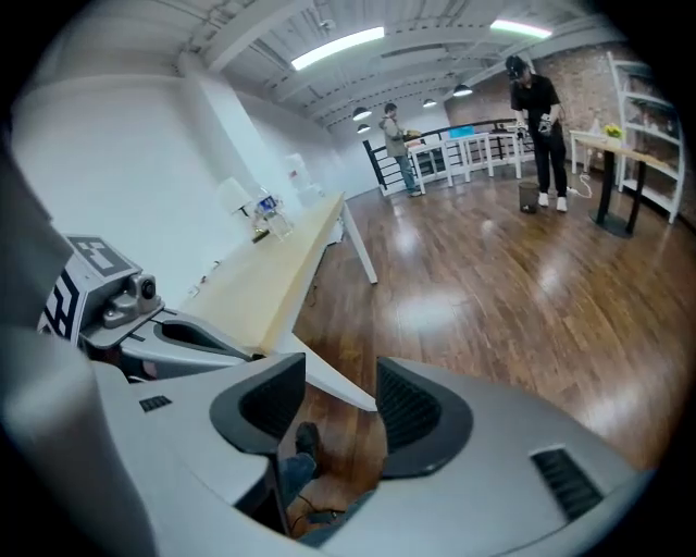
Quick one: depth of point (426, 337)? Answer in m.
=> 0.807 m
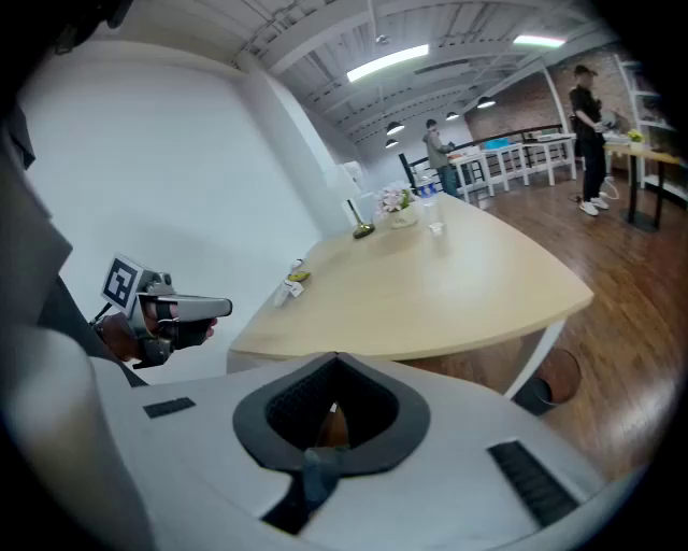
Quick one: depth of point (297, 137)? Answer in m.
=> 1.151 m
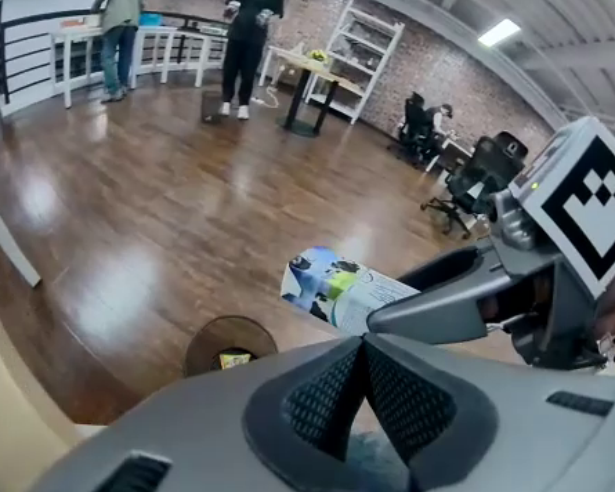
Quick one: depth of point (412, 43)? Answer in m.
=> 2.487 m
